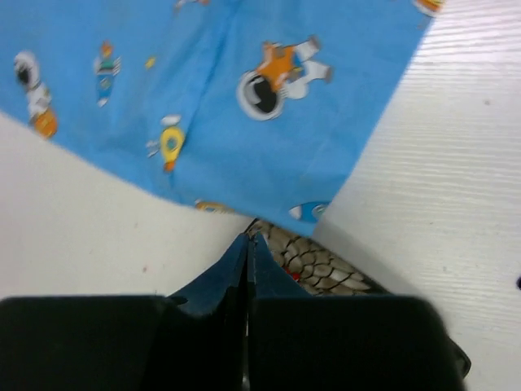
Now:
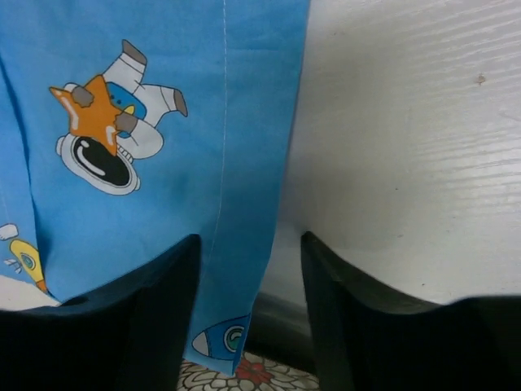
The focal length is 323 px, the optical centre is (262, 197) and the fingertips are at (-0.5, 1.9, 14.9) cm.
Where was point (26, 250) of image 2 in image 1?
[176, 136]
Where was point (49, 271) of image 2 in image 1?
[179, 158]
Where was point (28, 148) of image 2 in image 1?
[214, 74]
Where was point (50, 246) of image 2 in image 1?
[189, 141]
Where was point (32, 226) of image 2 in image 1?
[188, 121]
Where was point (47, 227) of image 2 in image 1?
[194, 128]
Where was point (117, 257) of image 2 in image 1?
[237, 160]
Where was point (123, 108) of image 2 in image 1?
[294, 67]
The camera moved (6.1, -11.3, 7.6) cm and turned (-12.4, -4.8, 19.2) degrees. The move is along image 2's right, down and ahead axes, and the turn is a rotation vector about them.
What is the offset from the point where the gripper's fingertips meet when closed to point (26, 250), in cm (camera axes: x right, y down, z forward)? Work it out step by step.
Match in image 1: (176, 136)
Lens distortion: small
With the camera's turn undone = (176, 136) rotated by (12.4, 4.8, -19.2) degrees = (172, 92)
Disparity in y = 92 - 250 = -158 px
Pixels from centre = 92 - 197 = -105 px
Depth = (focal length * move down - pixels from centre * move ahead) / disparity = (323 * (-11.3) - (-105) * 7.6) / (-158) = (-3649.9 - (-798)) / (-158) = -2851.9 / (-158) = 18.1 cm
Right of the camera ~ -13.4 cm
Down from the camera ~ 3.0 cm
From the fingertips = (right, down, depth) - fingertips = (-13.4, 3.0, 18.1) - (-0.5, 1.9, 14.9) = (-12.9, 1.1, 3.2) cm
Between the fingers? no
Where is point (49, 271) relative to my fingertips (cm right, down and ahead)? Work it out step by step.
Match in image 1: (179, 158)
Lens distortion: small
With the camera's turn undone = (179, 158) rotated by (12.4, 4.8, -19.2) degrees = (184, 113)
Disparity in y = 113 - 271 = -158 px
Pixels from centre = 113 - 197 = -84 px
Depth = (focal length * move down - pixels from centre * move ahead) / disparity = (323 * (-11.3) - (-84) * 7.6) / (-158) = (-3649.9 - (-638.4)) / (-158) = -3011.5 / (-158) = 19.1 cm
Right of the camera ~ -12.8 cm
Down from the camera ~ 4.4 cm
From the fingertips = (right, down, depth) - fingertips = (-12.8, 4.4, 19.1) - (-0.5, 1.9, 14.9) = (-12.3, 2.5, 4.2) cm
Between the fingers? no
